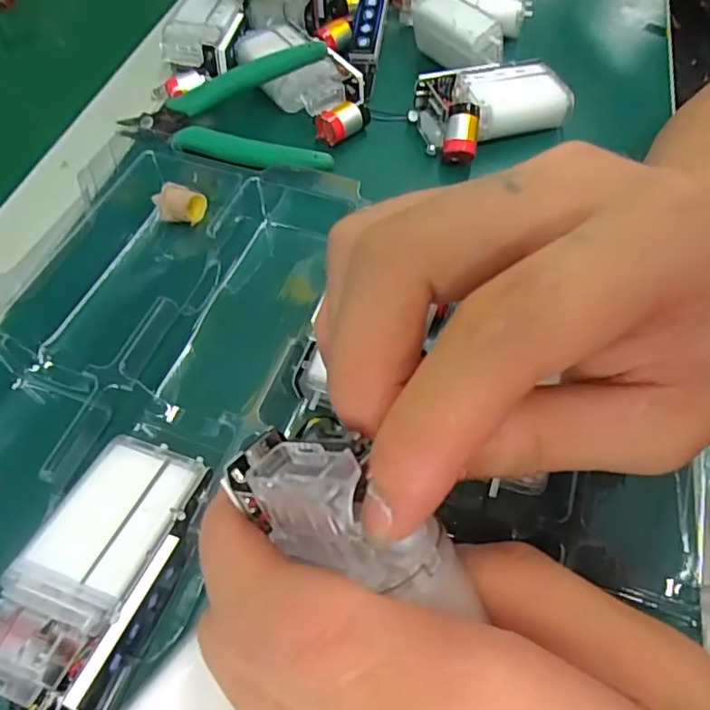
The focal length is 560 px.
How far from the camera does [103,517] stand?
18.0 centimetres

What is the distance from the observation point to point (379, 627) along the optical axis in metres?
0.090

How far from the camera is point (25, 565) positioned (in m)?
0.166

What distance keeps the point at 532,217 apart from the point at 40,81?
2.067 feet

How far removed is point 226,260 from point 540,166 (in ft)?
0.630

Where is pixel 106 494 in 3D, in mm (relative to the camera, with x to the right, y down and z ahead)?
(-82, 46, 185)

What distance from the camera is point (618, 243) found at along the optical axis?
98 mm

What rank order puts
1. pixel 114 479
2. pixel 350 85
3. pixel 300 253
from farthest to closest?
1. pixel 350 85
2. pixel 300 253
3. pixel 114 479

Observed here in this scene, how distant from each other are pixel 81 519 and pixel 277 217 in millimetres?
164

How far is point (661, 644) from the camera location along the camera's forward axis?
10.2cm

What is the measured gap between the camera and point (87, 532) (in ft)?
0.577

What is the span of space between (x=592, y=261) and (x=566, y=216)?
0.018 m

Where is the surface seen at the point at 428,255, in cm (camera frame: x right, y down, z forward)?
(1.4, -1.9, 10.7)

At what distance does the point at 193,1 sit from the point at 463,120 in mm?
219

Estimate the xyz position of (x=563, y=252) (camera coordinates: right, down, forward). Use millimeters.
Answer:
(36, -18, 97)

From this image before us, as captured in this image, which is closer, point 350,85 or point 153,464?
point 153,464

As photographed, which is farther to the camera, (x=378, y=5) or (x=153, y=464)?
(x=378, y=5)

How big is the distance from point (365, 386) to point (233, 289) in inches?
7.43

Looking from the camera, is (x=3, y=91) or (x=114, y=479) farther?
(x=3, y=91)

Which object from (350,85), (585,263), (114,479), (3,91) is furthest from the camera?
(3,91)

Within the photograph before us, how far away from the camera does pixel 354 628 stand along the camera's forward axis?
0.297 feet

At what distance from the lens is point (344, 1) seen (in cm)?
38.1

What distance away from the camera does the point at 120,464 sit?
19.2cm
